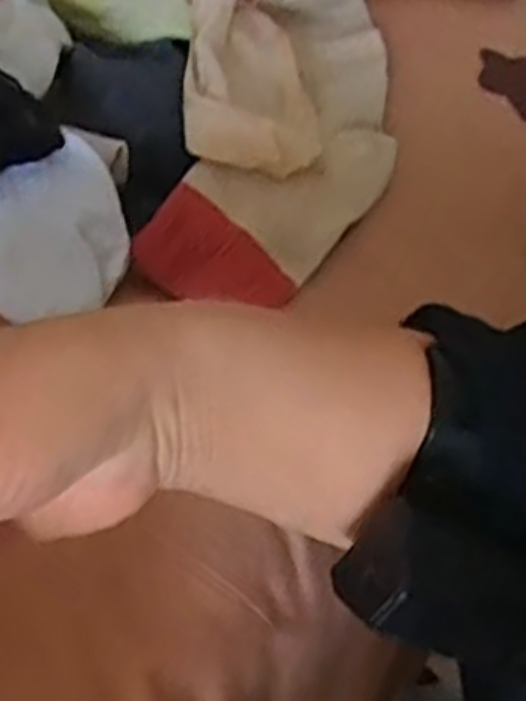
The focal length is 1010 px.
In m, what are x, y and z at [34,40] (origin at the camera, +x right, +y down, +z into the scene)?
(-0.093, -0.126, 0.398)

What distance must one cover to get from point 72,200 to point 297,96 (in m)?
0.132

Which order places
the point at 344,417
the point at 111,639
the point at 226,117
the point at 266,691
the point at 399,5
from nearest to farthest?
1. the point at 344,417
2. the point at 111,639
3. the point at 266,691
4. the point at 226,117
5. the point at 399,5

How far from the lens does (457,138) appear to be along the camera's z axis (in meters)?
0.485

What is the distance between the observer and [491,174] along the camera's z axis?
0.489 metres

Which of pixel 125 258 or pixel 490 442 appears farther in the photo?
pixel 125 258

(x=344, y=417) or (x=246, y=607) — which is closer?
(x=344, y=417)

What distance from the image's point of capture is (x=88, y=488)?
27.0cm

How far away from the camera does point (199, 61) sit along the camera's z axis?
0.431 metres

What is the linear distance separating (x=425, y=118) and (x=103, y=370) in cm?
27.9

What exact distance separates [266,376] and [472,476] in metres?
0.066

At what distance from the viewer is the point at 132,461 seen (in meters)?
0.269

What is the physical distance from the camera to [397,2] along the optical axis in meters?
0.536

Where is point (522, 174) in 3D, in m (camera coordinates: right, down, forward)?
(0.126, -0.087, 0.512)

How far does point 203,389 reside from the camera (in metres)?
0.270

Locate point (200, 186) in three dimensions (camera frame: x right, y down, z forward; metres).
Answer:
(-0.026, -0.066, 0.407)

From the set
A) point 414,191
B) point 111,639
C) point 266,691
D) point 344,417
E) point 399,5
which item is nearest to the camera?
point 344,417

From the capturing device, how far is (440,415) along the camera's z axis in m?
0.292

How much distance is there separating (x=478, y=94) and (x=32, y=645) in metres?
0.342

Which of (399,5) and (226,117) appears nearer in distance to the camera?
(226,117)

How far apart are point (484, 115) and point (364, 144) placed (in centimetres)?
8.2

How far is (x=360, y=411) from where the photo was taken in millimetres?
285

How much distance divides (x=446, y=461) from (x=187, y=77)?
21.8 cm
